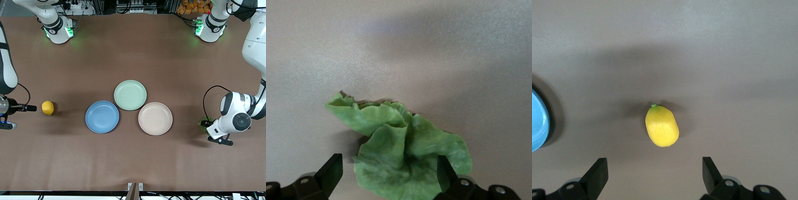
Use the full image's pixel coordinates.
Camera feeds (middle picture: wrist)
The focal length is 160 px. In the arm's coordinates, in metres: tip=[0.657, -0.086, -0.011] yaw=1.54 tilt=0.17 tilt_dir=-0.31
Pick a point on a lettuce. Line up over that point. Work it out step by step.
Lettuce: pixel (399, 152)
Going straight down, the gripper lands at: (390, 162)
Gap right in the image ≈ 0.011 m
Gap up in the image ≈ 0.025 m
Image right, in the arm's axes = (cos(yaw), sin(yaw)) = (cos(1.54), sin(1.54)) = (0.031, 1.000)
Image up, in the arm's axes = (-sin(yaw), cos(yaw)) = (-1.000, 0.031)
Move = gap right × image right + gap up × image up = 0.011 × (0.031, 1.000) + 0.025 × (-1.000, 0.031) = (-0.025, 0.012) m
New position = tip + move = (0.657, -0.086) + (-0.025, 0.012) = (0.632, -0.074) m
Distance to move = √((-0.025)² + 0.012²) = 0.028 m
Lined up already (within 0.02 m)? 0.028 ≥ 0.02, so no
